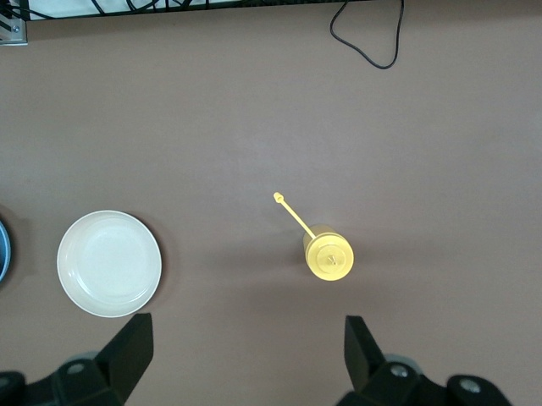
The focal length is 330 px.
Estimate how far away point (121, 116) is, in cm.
61.2
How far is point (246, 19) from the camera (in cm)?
59.5
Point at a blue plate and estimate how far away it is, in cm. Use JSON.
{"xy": [4, 240], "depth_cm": 60.9}
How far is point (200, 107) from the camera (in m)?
0.604
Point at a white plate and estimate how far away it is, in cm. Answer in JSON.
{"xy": [107, 260], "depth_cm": 61.4}
